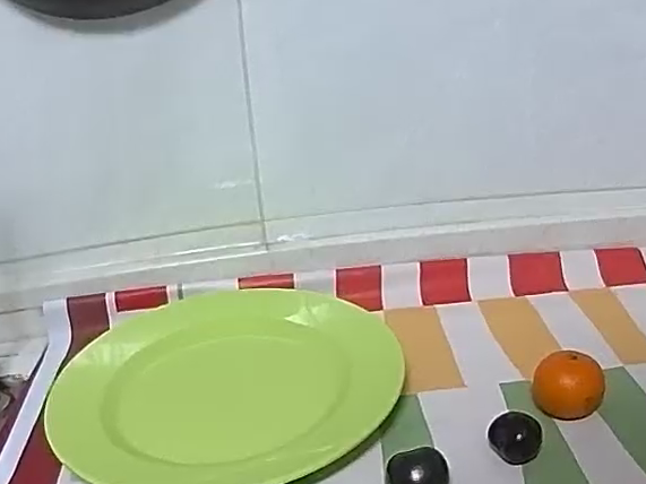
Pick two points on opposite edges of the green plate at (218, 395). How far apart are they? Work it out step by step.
Physical size ≈ 21.8 cm
Opposite edges: (47, 439), (401, 351)
Apparent size = √((401 − 47)² + (439 − 351)²) = 365 px
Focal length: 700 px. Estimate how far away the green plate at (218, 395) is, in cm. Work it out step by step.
Distance from the camera = focal length × physical size ÷ apparent size = 700 × 21.8 ÷ 365 = 41.8 cm
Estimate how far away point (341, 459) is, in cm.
36.8
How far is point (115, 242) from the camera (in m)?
0.50
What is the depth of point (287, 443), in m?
0.37
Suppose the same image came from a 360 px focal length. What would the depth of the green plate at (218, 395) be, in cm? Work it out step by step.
Distance from the camera = focal length × physical size ÷ apparent size = 360 × 21.8 ÷ 365 = 21.5 cm
